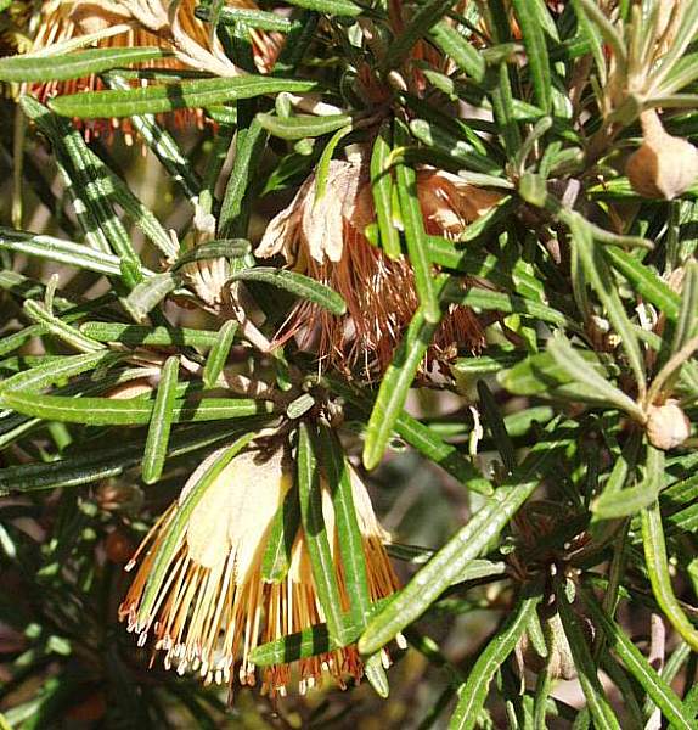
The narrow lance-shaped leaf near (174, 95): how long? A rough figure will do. That's around 0.03 meters.
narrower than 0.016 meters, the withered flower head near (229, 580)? no
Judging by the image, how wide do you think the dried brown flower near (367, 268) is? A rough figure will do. Somewhere near 0.03 meters.
